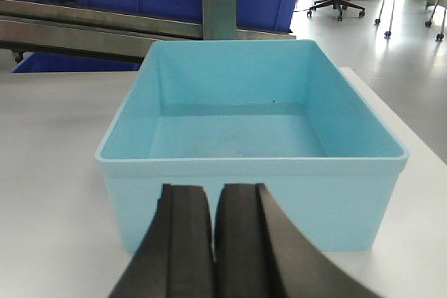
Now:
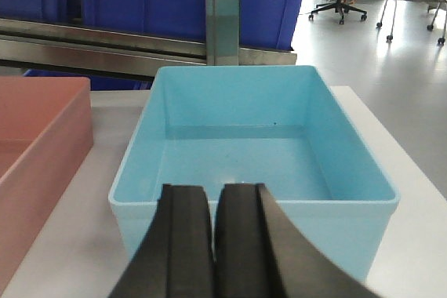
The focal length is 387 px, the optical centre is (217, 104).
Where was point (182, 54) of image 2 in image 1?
[178, 35]
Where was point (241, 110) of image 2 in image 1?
[238, 86]
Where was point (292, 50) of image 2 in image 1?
[290, 32]
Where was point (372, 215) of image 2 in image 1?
[377, 175]
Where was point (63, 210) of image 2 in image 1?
[52, 183]
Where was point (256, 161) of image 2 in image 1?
[254, 137]
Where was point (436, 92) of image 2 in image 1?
[435, 87]
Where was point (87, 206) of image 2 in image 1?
[77, 180]
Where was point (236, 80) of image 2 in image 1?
[233, 54]
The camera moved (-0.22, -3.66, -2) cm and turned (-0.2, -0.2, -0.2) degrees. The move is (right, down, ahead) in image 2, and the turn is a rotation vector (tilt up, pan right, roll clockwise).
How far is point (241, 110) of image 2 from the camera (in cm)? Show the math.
Same point in image 1: (238, 86)
Lens distortion: small
Without the rotation = (238, 86) rotated by (0.2, 0.2, 0.2) degrees = (239, 85)
Disparity in y = 85 - 110 = -25 px
Pixels from centre = 85 - 104 = -19 px
Depth = (focal length * move down - pixels from centre * move ahead) / disparity = (387 * (-3.66) - (-19) * (-2)) / (-25) = (-1416.42 - 38) / (-25) = -1454.42 / (-25) = 58.2 cm
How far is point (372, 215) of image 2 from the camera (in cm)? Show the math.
Same point in image 1: (377, 175)
Lens distortion: small
Without the rotation = (377, 175) rotated by (0.2, 0.2, 0.2) degrees = (378, 174)
Disparity in y = 174 - 215 = -41 px
Pixels from centre = 174 - 104 = 70 px
Depth = (focal length * move down - pixels from centre * move ahead) / disparity = (387 * (-3.66) - 70 * (-2)) / (-41) = (-1416.42 - (-140)) / (-41) = -1276.42 / (-41) = 31.1 cm
